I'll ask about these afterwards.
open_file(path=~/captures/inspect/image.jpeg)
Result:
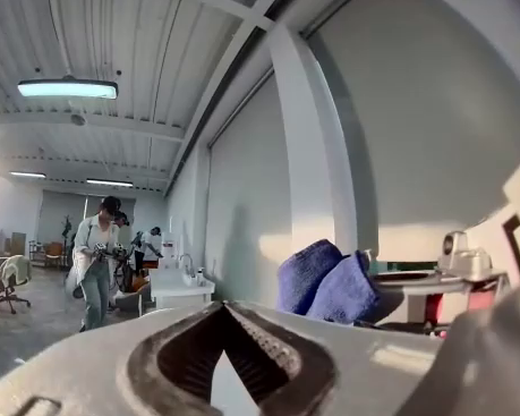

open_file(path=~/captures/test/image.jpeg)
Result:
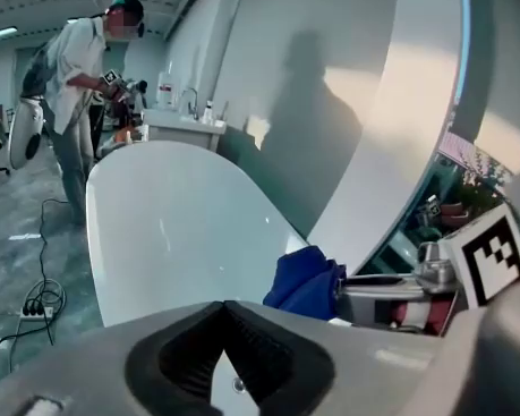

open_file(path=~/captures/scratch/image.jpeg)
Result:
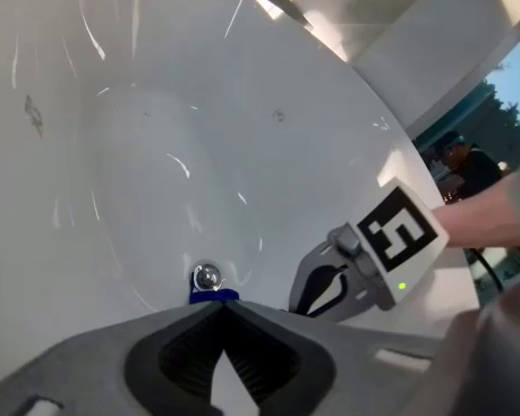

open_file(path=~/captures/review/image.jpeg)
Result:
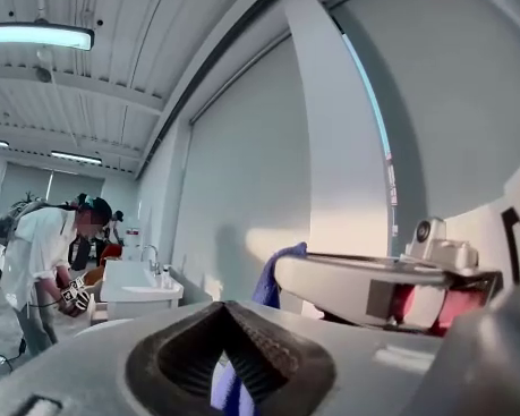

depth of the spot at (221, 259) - 97 centimetres.
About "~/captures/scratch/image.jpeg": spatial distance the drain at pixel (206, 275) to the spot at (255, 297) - 13 centimetres.
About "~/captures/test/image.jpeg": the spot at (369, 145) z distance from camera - 48 centimetres.
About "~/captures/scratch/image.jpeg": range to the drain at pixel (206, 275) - 35 centimetres.
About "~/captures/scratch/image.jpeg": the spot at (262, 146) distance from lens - 44 centimetres.
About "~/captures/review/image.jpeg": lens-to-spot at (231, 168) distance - 111 centimetres.
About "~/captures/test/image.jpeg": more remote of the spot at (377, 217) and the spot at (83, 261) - The spot at (83, 261).
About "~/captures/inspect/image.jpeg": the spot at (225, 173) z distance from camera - 184 centimetres.
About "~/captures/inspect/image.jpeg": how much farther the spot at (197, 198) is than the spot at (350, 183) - 140 centimetres.
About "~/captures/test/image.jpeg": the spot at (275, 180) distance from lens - 99 centimetres.
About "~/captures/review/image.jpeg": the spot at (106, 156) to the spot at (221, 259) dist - 379 centimetres.
